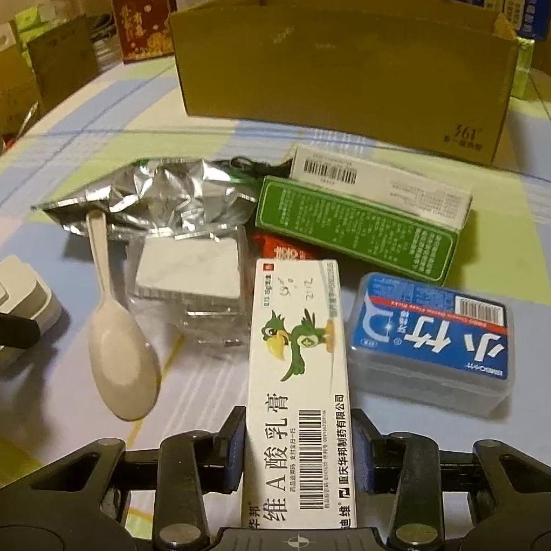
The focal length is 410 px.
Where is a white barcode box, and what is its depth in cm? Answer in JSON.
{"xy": [300, 484], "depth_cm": 12.7}
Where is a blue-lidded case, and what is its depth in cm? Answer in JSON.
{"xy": [422, 343], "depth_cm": 17.7}
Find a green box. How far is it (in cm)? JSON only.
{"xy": [380, 235], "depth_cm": 20.6}
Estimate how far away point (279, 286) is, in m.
0.167
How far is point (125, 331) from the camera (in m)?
0.195
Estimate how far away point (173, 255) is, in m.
0.213
